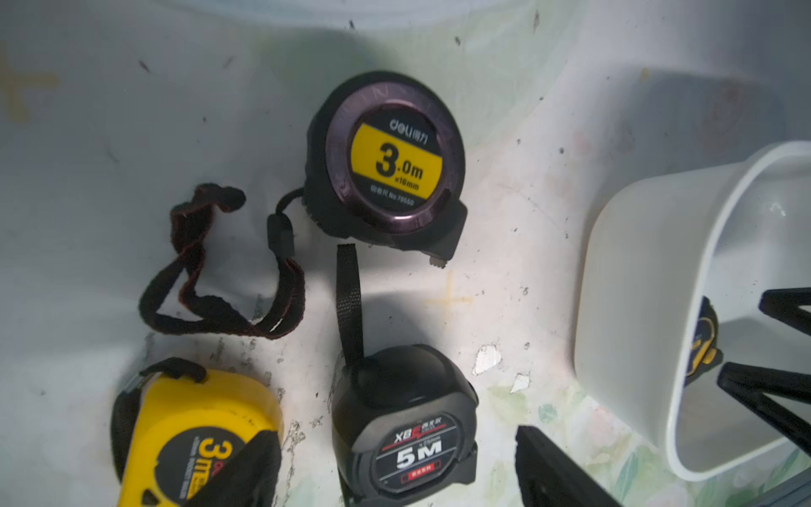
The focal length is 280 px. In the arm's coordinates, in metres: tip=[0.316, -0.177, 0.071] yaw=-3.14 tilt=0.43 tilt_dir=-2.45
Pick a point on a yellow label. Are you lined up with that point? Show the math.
Yellow label: pixel (386, 162)
Going straight down, the gripper lands at: (374, 383)
Offset right in the image ≈ 0.003 m
Offset up in the image ≈ 0.083 m
Image right, in the arm's axes = (cos(yaw), sin(yaw)) = (cos(-3.14), sin(-3.14)) = (-1.000, -0.002)
Image up, in the arm's axes = (-sin(yaw), cos(yaw)) = (0.002, -1.000)
Move = offset right × image right + offset up × image up = 0.003 × (-1.000, -0.002) + 0.083 × (0.002, -1.000) = (-0.003, -0.083) m
Goal = tip + move = (0.316, -0.177) + (-0.003, -0.083) = (0.313, -0.260) m
Distance to move = √((-0.003)² + (-0.083)²) = 0.083 m
Lined up (within 0.02 m)? 0.083 ≥ 0.02, so no
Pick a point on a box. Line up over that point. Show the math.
Box: pixel (658, 307)
Going straight down, the gripper lands at: (374, 383)
Offset right in the image ≈ 0.131 m
Offset up in the image ≈ 0.026 m
Image right, in the arm's axes = (cos(yaw), sin(yaw)) = (cos(-3.14), sin(-3.14)) = (-1.000, -0.002)
Image up, in the arm's axes = (-sin(yaw), cos(yaw)) = (0.002, -1.000)
Move = offset right × image right + offset up × image up = 0.131 × (-1.000, -0.002) + 0.026 × (0.002, -1.000) = (-0.131, -0.026) m
Goal = tip + move = (0.316, -0.177) + (-0.131, -0.026) = (0.185, -0.203) m
Distance to move = √((-0.131)² + (-0.026)²) = 0.134 m
Lined up before moving (within 0.02 m)? 0.134 ≥ 0.02, so no
